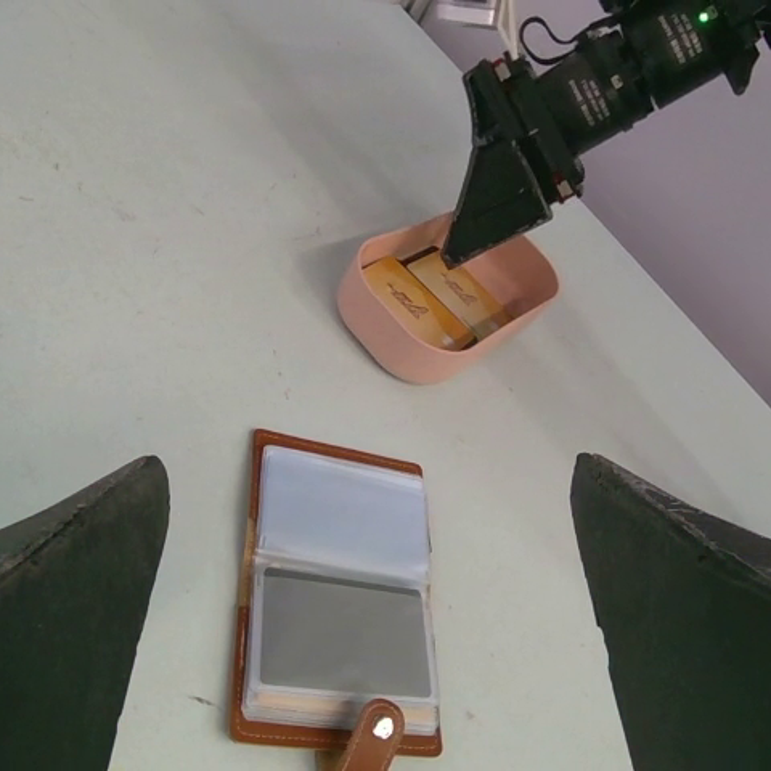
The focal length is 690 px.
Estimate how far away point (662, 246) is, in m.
0.77
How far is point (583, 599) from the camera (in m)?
0.42
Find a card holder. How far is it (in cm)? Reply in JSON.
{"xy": [328, 562], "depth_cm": 34.4}
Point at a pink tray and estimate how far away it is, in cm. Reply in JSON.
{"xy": [516, 273], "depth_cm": 55.0}
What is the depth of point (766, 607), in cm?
7.5
